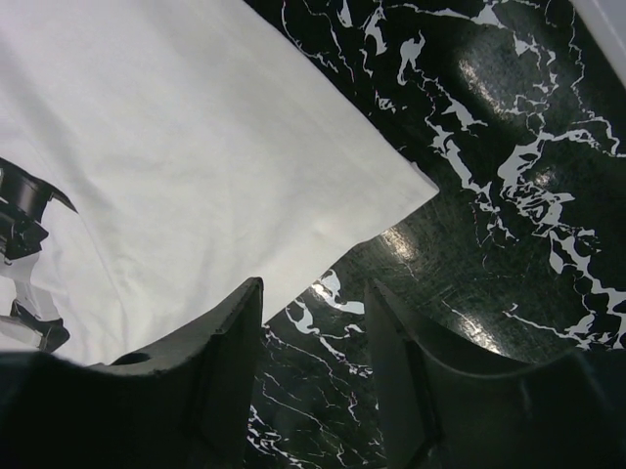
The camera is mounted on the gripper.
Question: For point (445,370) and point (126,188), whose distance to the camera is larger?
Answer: Point (126,188).

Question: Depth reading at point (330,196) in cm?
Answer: Around 22.4 centimeters.

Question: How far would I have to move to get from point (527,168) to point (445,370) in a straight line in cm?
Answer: Around 16.8 centimeters.

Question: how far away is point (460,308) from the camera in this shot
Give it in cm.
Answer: Around 25.4 centimeters.

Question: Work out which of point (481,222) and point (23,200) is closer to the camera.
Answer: Point (481,222).

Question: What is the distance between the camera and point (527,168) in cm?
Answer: Around 19.5 centimeters.

